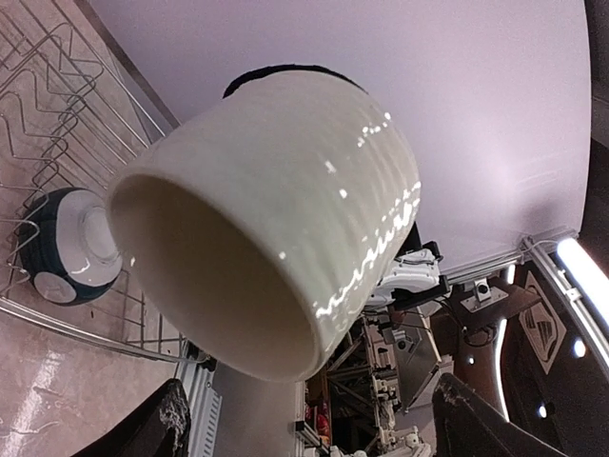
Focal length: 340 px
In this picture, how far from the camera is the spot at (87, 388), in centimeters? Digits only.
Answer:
27.8
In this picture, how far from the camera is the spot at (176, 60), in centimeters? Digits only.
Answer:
46.9
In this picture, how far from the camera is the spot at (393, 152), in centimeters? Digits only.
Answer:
11.2
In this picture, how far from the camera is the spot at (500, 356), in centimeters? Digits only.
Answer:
383.6
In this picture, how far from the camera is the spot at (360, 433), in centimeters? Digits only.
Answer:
328.9
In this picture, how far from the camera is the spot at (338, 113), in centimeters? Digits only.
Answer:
10.2
